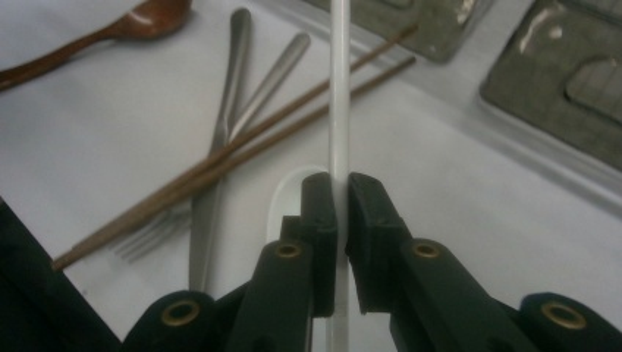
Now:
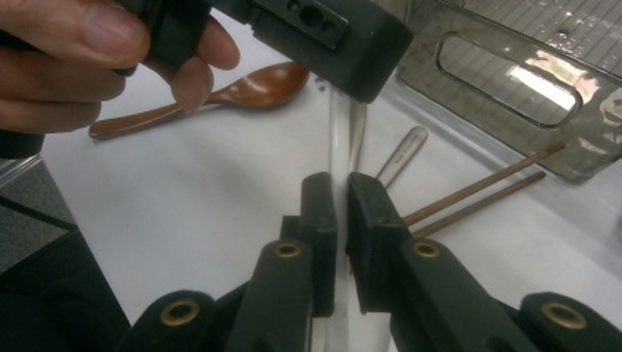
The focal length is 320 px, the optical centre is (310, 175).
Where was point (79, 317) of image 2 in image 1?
[14, 263]
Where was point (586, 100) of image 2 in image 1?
out of view
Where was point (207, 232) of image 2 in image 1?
[109, 160]
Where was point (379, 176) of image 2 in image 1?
[264, 84]
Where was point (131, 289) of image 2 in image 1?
[42, 220]
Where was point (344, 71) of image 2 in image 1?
moved
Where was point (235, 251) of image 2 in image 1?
[136, 172]
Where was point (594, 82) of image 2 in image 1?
out of view
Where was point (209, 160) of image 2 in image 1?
[105, 95]
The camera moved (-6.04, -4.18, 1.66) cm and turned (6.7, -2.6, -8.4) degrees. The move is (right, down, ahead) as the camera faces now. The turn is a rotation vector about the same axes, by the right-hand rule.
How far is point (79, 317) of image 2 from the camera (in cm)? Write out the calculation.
Same point in image 1: (14, 263)
Lens distortion: small
Corrected for the turn = (14, 263) rotated by (-6.7, 2.6, 8.4) degrees = (19, 256)
Disparity in y = 256 - 317 = -61 px
Pixels from centre = 256 - 175 = 81 px
Depth = (focal length × move down - pixels from centre × move ahead) / disparity = (320 × (-4.18) - 81 × 1.66) / (-61) = (-1337.6 - 134.46) / (-61) = -1472.06 / (-61) = 24.1 cm
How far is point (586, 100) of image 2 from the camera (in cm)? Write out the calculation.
Same point in image 1: out of view, so can't triangulate
Depth by eye ≈ 16.1 cm
